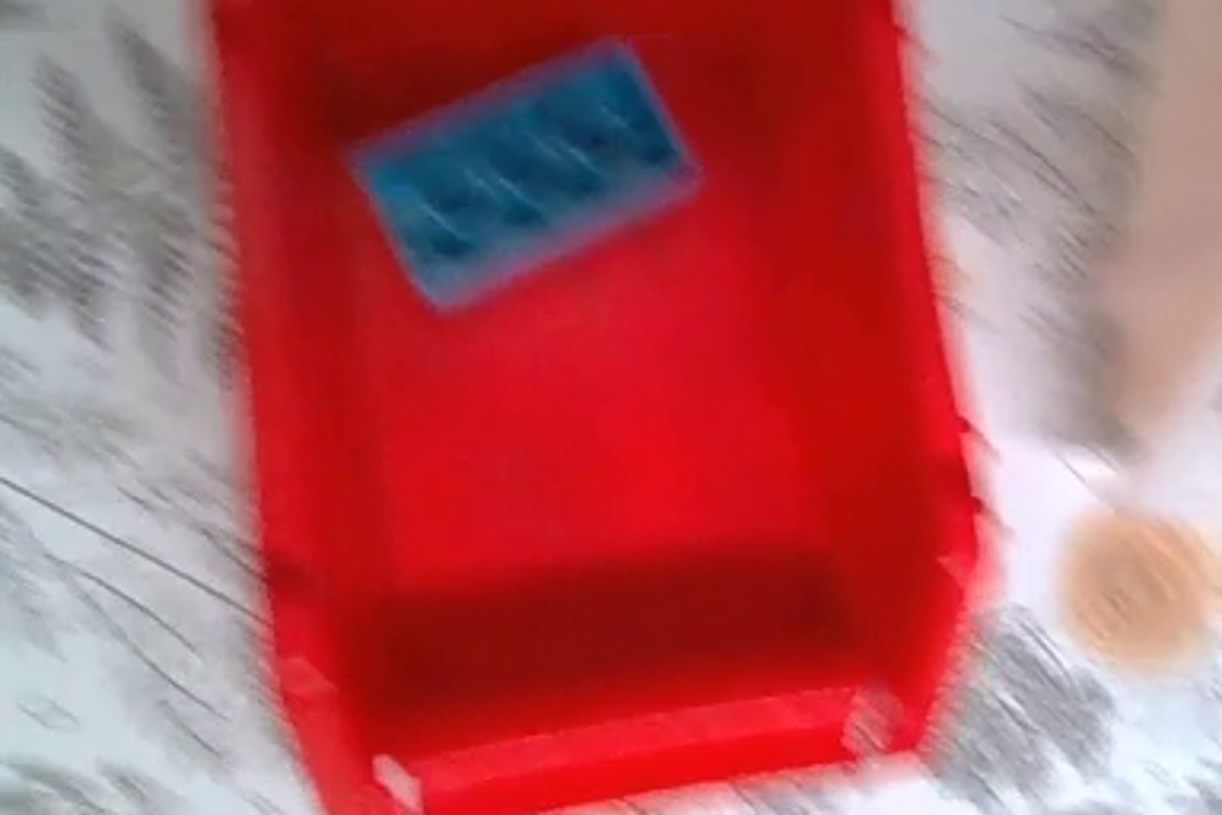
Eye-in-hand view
Find the depth of the studs-up blue brick at pixel [520, 173].
10 inches
Would you say the studs-up blue brick at pixel [520, 173] is wider than 4 inches?
No
